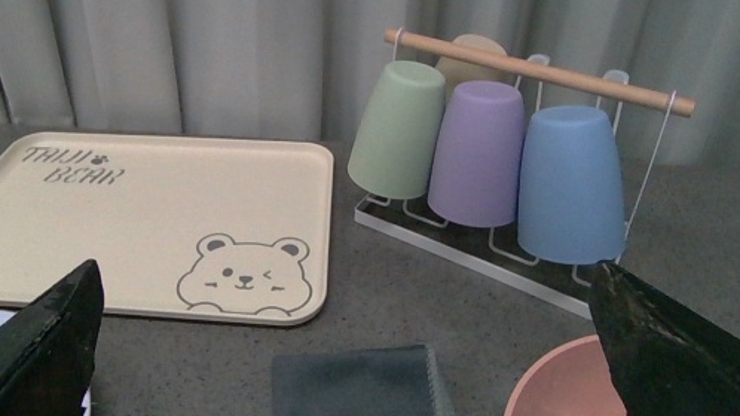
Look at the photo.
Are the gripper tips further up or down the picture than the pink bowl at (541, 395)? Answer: Up.
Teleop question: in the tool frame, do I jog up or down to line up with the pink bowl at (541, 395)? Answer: Down.
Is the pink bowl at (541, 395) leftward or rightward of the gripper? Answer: Right.
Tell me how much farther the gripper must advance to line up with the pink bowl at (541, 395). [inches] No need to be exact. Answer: 5 inches.
